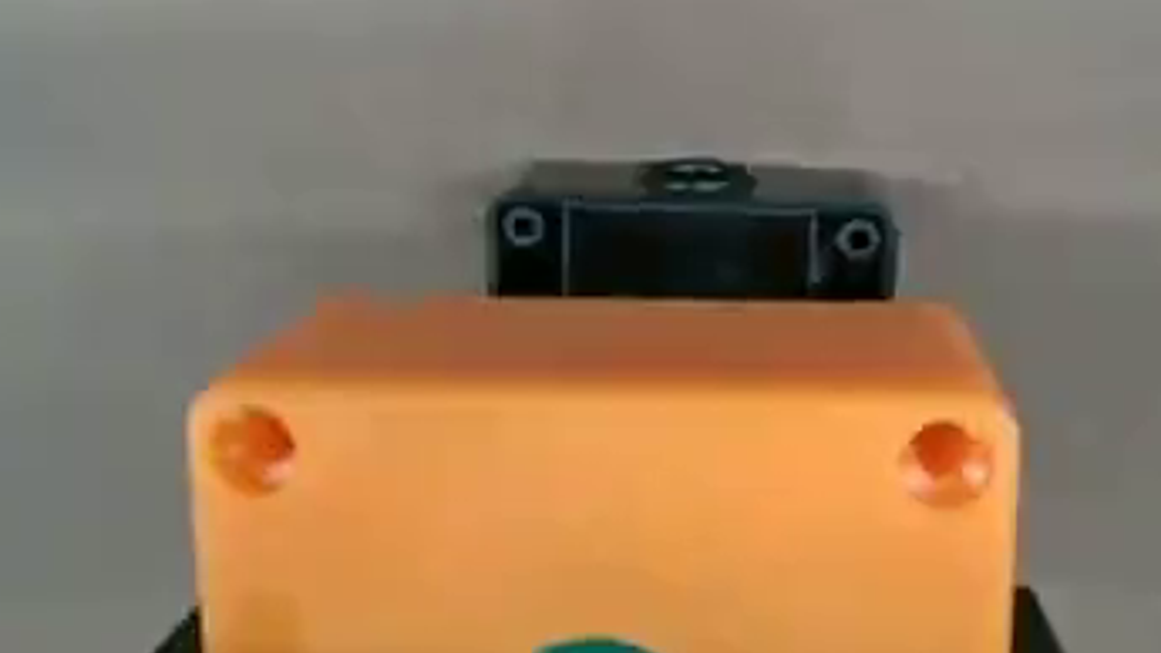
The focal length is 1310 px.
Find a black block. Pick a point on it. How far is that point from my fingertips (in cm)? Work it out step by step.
Where the fingertips would meet: pixel (630, 617), depth ~ 15.6 cm
Black block: pixel (691, 233), depth ~ 22.0 cm
Forward = object depth - fingertip depth = 22.0 - 15.6 = 6.4 cm
Right of the fingertips ~ 0.7 cm
Down from the fingertips ~ -4.4 cm
Distance = sqrt(forward**2 + right**2 + down**2) = sqrt(6.4**2 + 0.7**2 + (-4.4)**2) = 7.8 cm
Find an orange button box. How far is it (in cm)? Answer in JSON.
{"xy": [600, 634], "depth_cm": 12.0}
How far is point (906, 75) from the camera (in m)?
0.245
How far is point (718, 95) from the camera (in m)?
0.247
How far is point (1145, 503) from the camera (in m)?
0.258
